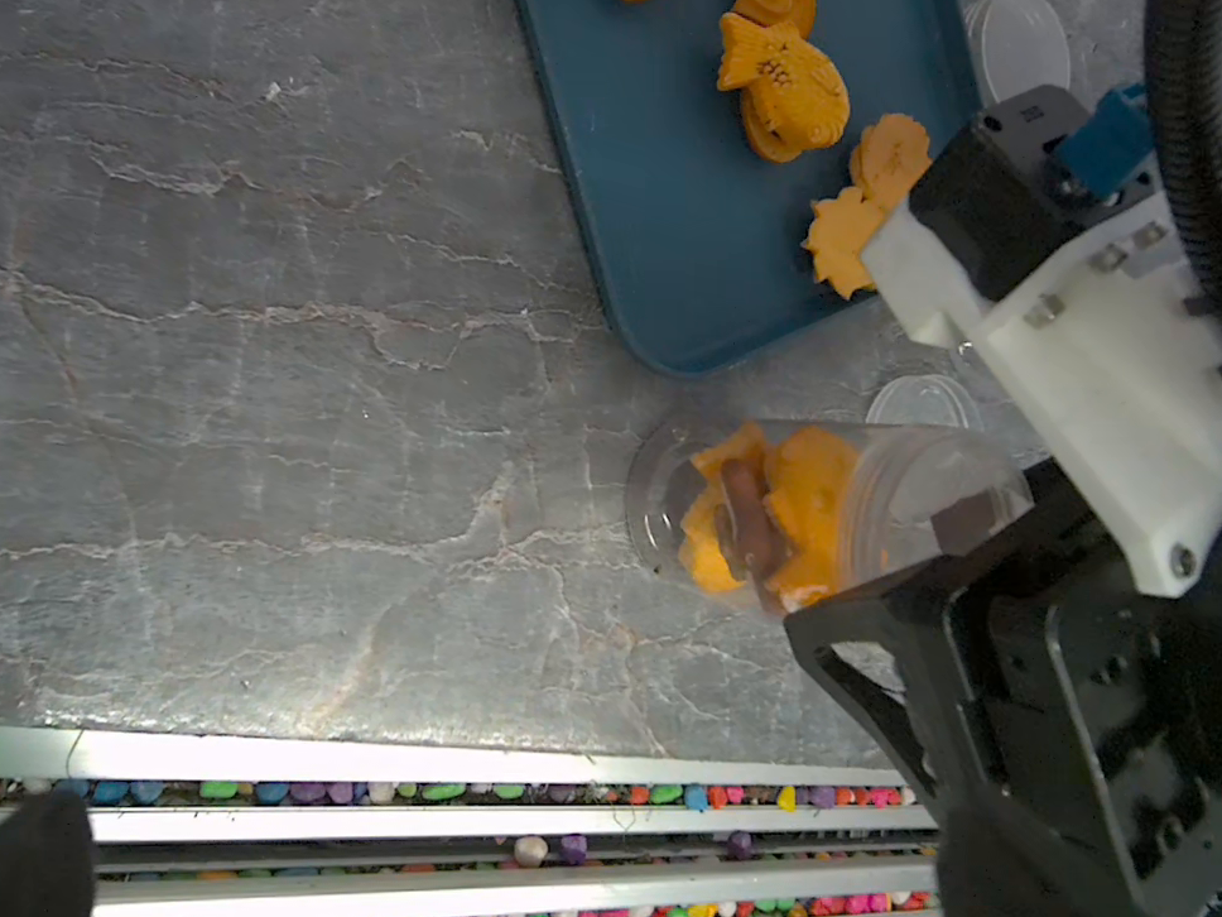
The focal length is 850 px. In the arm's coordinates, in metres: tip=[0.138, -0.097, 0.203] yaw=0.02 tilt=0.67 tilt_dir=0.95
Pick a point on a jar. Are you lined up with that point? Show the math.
Jar: at (819, 517)
Where the gripper would land, going straight down: (232, 563)
Error right in the picture ≈ 0.151 m
Error up in the picture ≈ 0.016 m
Picture right, in the arm's axes = (cos(yaw), sin(yaw)) = (cos(0.02), sin(0.02)) = (1.000, 0.020)
Picture up, in the arm's axes = (-sin(yaw), cos(yaw)) = (-0.020, 1.000)
Move = error right × picture right + error up × picture up = 0.151 × (1.000, 0.020) + 0.016 × (-0.020, 1.000) = (0.151, 0.019) m
Target = tip + move = (0.138, -0.097) + (0.151, 0.019) = (0.289, -0.078) m
Distance to move = √(0.151² + 0.019²) = 0.152 m
Lined up (within 0.02 m)? 0.152 ≥ 0.02, so no
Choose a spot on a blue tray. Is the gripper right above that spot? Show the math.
Blue tray: at (582, 5)
Where the gripper would land, going straight down: (232, 563)
Error right in the picture ≈ 0.121 m
Error up in the picture ≈ 0.186 m
Picture right, in the arm's axes = (cos(yaw), sin(yaw)) = (cos(0.02), sin(0.02)) = (1.000, 0.020)
Picture up, in the arm's axes = (-sin(yaw), cos(yaw)) = (-0.020, 1.000)
Move = error right × picture right + error up × picture up = 0.121 × (1.000, 0.020) + 0.186 × (-0.020, 1.000) = (0.117, 0.188) m
Target = tip + move = (0.138, -0.097) + (0.117, 0.188) = (0.255, 0.091) m
Distance to move = √(0.117² + 0.188²) = 0.221 m
Lined up (within 0.02 m)? 0.221 ≥ 0.02, so no
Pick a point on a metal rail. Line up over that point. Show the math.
Metal rail: at (455, 826)
Where the gripper would land, going straight down: (232, 563)
Error right in the picture ≈ 0.078 m
Error up in the picture ≈ -0.092 m
Picture right, in the arm's axes = (cos(yaw), sin(yaw)) = (cos(0.02), sin(0.02)) = (1.000, 0.020)
Picture up, in the arm's axes = (-sin(yaw), cos(yaw)) = (-0.020, 1.000)
Move = error right × picture right + error up × picture up = 0.078 × (1.000, 0.020) + (-0.092) × (-0.020, 1.000) = (0.080, -0.090) m
Target = tip + move = (0.138, -0.097) + (0.080, -0.090) = (0.218, -0.187) m
Distance to move = √(0.080² + (-0.090)²) = 0.120 m
Lined up already (within 0.02 m)? 0.120 ≥ 0.02, so no
